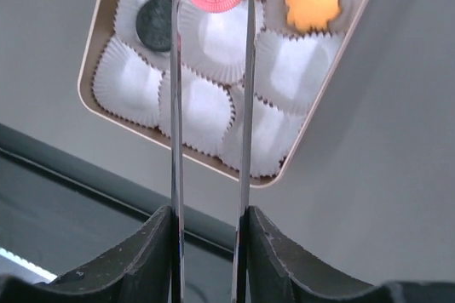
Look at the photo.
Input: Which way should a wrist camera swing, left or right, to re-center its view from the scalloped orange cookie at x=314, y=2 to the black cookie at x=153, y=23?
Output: Left
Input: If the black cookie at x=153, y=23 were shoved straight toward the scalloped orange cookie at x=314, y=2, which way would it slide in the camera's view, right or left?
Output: Right
